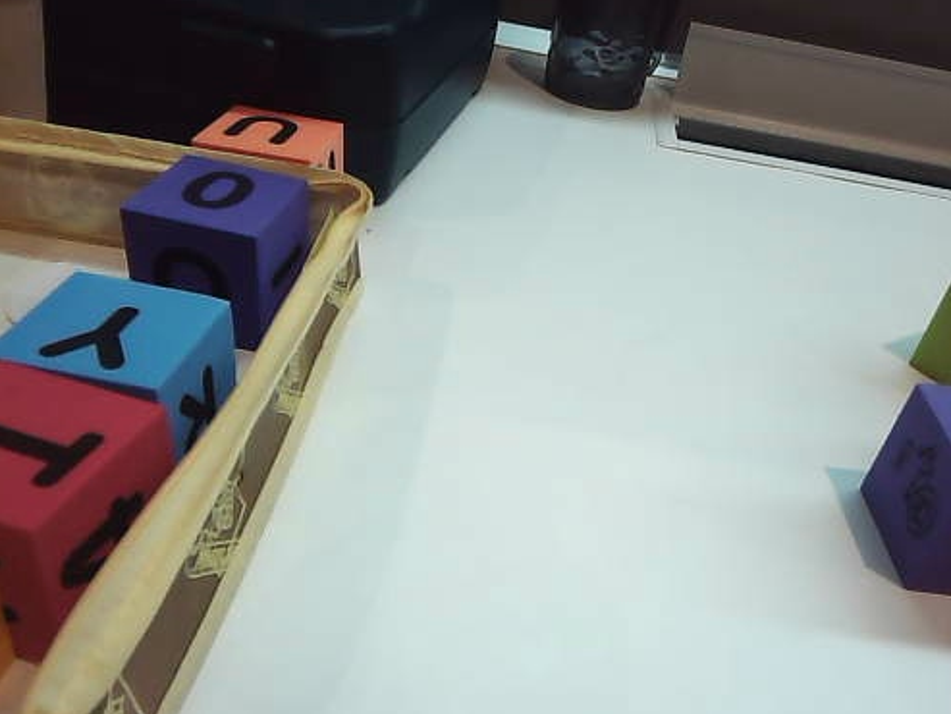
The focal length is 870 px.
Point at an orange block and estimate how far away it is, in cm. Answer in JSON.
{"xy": [251, 132], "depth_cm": 38.0}
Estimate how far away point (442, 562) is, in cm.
27.3
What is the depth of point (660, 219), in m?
0.497
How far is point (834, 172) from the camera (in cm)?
59.3
